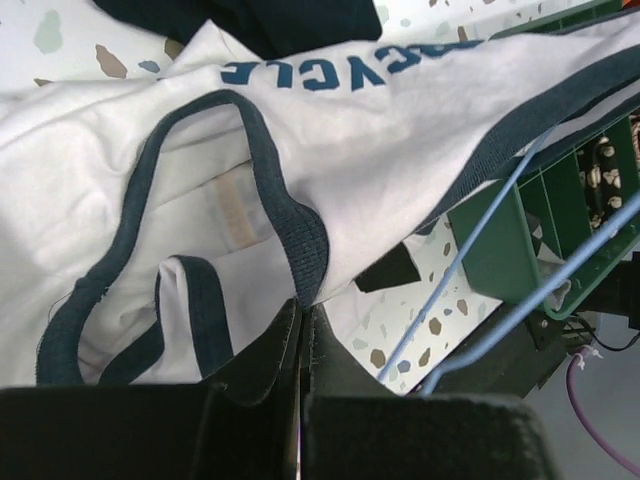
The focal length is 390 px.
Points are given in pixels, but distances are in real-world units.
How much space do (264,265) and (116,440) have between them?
188 mm

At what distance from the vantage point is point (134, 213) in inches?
7.51

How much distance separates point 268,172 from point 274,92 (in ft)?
0.22

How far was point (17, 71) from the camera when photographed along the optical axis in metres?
0.20

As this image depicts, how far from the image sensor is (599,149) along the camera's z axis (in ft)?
1.26

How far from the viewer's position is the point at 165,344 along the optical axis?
18.8cm

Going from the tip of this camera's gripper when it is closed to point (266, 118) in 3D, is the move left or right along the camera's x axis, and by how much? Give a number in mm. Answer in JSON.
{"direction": "left", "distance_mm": 21}

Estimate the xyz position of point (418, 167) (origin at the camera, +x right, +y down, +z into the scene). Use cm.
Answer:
(3.6, -2.9, 15.1)

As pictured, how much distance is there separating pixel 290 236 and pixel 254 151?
52mm

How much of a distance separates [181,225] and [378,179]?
0.382ft

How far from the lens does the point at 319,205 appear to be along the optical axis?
0.447 ft

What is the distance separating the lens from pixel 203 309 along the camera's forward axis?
190mm

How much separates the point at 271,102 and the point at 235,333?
118 mm

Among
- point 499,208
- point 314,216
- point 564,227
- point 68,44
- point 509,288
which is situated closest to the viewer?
point 314,216

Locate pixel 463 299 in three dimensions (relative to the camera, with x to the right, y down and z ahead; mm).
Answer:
(137, 56, 388)

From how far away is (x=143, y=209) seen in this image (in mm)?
193

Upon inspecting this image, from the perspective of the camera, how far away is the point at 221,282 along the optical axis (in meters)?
0.21

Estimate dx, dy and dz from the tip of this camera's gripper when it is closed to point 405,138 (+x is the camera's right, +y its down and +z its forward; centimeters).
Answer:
(4.4, -7.2, 3.0)

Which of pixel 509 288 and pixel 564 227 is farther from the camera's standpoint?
pixel 564 227

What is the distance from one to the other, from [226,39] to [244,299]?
0.516ft

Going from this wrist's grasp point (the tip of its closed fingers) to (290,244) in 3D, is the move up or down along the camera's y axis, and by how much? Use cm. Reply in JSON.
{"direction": "up", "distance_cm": 2.4}

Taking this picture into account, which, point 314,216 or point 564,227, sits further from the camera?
point 564,227

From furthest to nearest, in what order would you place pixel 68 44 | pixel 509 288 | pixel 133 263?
pixel 509 288, pixel 68 44, pixel 133 263

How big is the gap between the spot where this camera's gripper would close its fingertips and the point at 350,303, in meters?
0.14

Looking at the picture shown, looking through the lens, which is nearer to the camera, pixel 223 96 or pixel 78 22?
pixel 223 96

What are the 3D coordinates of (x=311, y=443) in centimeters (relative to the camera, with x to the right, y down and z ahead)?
(-0.1, 1.6, 3.1)

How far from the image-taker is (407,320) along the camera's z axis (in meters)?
0.35
